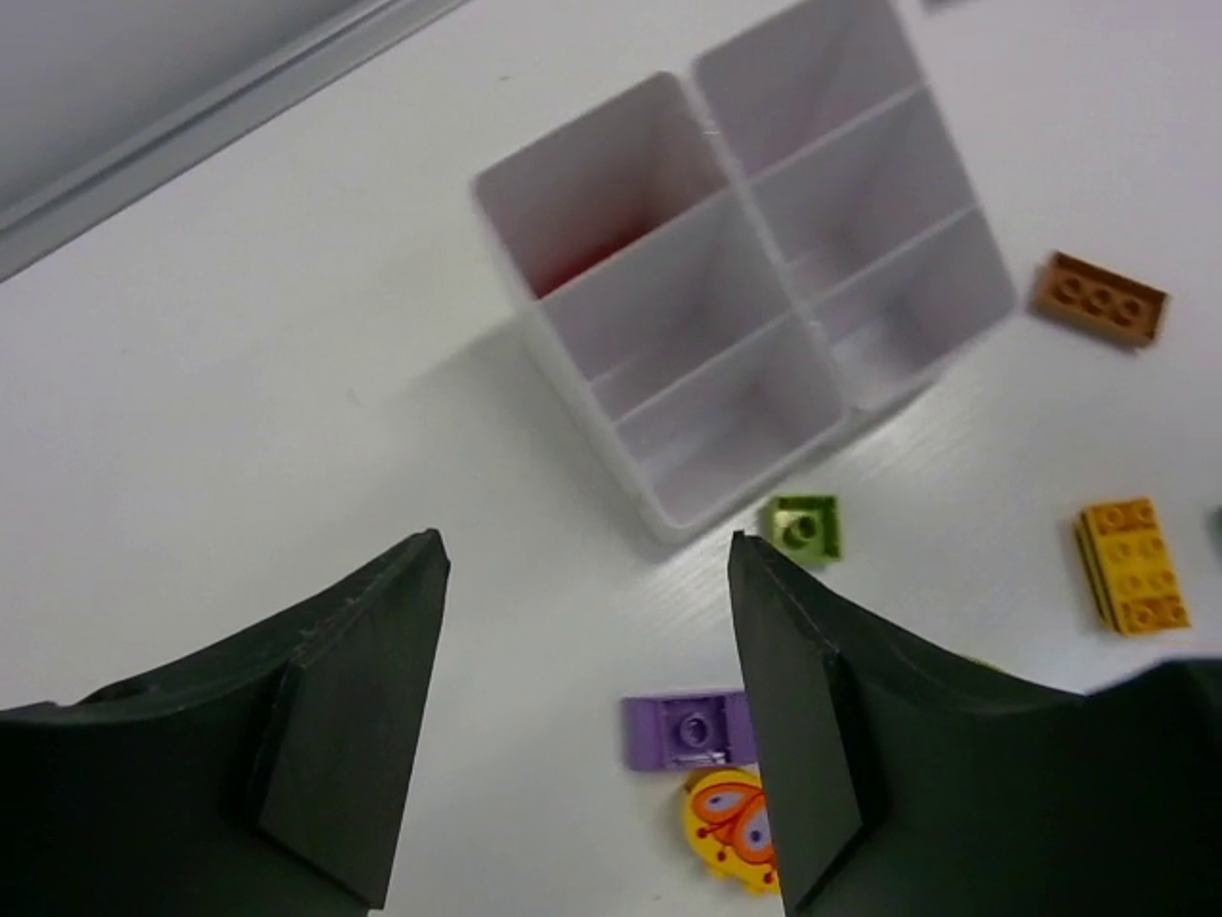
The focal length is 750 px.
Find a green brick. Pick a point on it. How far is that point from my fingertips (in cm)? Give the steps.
Where the fingertips would meet: at (584, 552), depth ≈ 14.9 cm
Green brick: at (804, 524), depth ≈ 36.2 cm
Ahead = object depth - fingertip depth = 36.2 - 14.9 = 21.3 cm
Right of the fingertips ≈ 9.7 cm
Down from the fingertips ≈ 1.3 cm
Straight-line distance = √(ahead² + right² + down²) = √(21.3² + 9.7² + 1.3²) = 23.4 cm
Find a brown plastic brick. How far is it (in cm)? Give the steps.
Position in the image: (1079, 295)
Edge pixels: (1043, 279), (1160, 324)
Size in the image = √((1160 - 1043)² + (324 - 279)²) = 125 px
Physical size ≈ 6.5 cm
Depth = focal length · physical size / size in the image = 750 · 6.5 / 125 = 39.0 cm
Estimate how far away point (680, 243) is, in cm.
31.0
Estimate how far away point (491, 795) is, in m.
0.344
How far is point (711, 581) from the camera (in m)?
0.370
